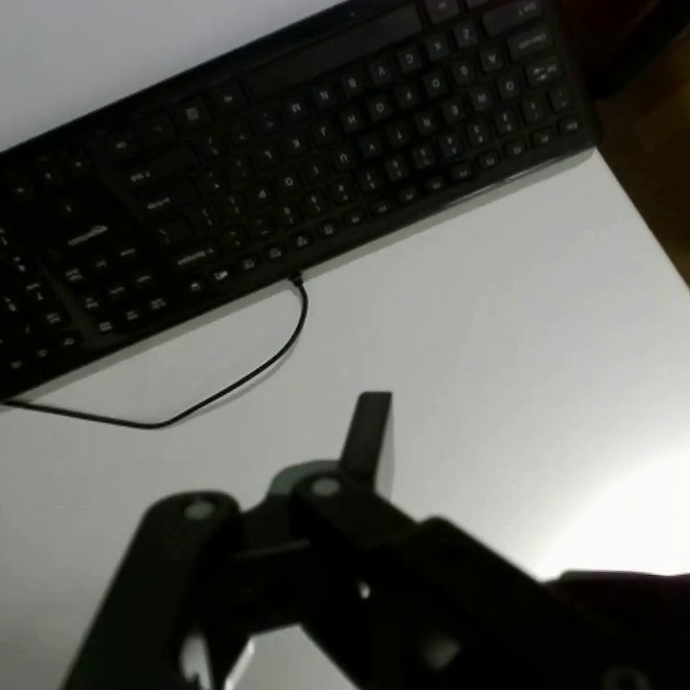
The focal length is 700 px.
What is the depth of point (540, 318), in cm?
50.3
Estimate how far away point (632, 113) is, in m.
1.131
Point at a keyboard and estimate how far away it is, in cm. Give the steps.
Pixel: (396, 103)
Endpoints: (190, 70), (281, 280)
Size in the image = √((281 - 190)² + (280 - 70)²) = 229 px
True size ≈ 13.3 cm
Distance = focal length × true size / size in the image = 700 × 13.3 / 229 = 40.7 cm
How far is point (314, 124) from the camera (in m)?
0.422
